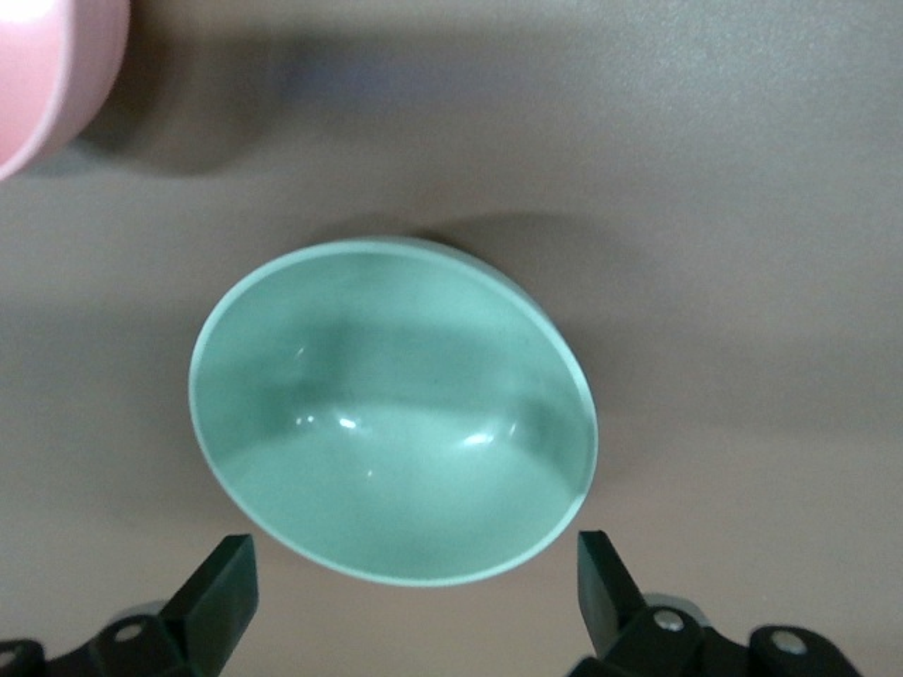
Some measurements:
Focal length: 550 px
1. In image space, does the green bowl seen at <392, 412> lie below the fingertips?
no
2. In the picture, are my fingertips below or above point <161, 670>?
above
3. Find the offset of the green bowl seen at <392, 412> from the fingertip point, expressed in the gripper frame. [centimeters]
1.6 left, 2.0 up, 7.8 forward
